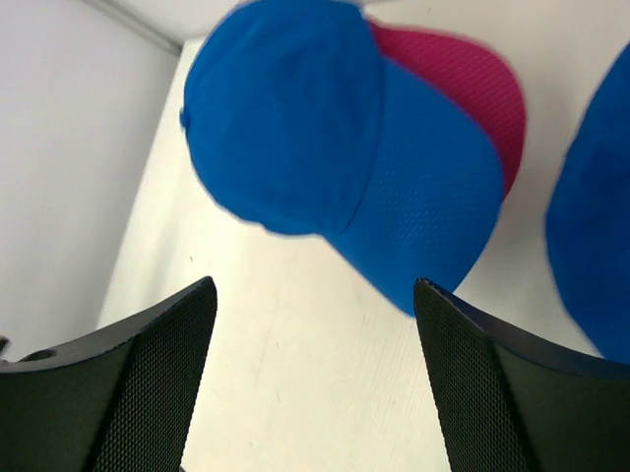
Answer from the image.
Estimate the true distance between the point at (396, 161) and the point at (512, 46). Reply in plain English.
26.3 centimeters
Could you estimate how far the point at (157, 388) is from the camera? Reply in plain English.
Looks like 9.6 centimeters.
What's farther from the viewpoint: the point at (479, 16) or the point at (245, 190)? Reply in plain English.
The point at (479, 16).
